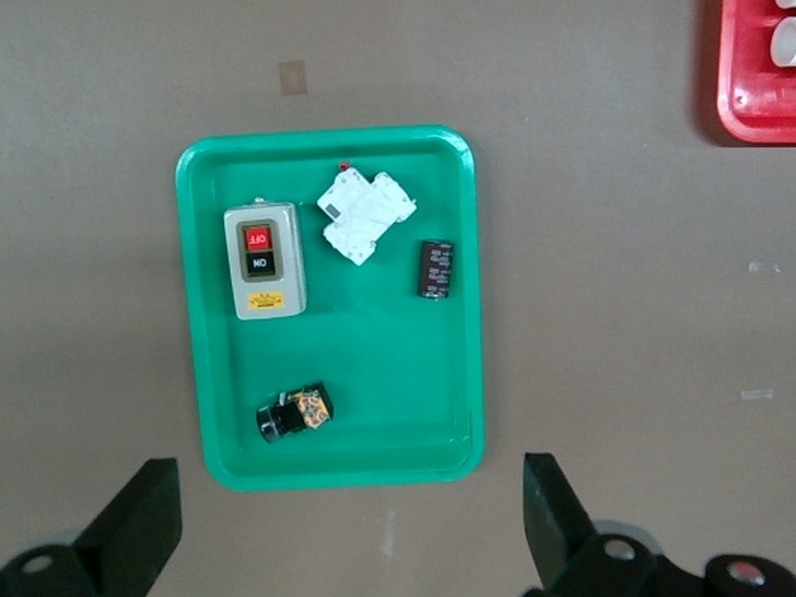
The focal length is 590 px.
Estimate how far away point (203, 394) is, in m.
0.538
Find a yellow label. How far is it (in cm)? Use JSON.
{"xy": [271, 300], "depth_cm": 50.4}
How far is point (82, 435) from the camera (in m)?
0.578
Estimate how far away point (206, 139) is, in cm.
51.6
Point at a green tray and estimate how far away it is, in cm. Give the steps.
Location: (394, 354)
Edges: (323, 131), (341, 485)
Apparent span = sqrt((341 - 323)^2 + (485 - 131)^2) = 354 px
Actual span ≈ 33.2 cm
Distance from the camera = focal length * actual span / apparent span = 590 * 33.2 / 354 = 55.3 cm
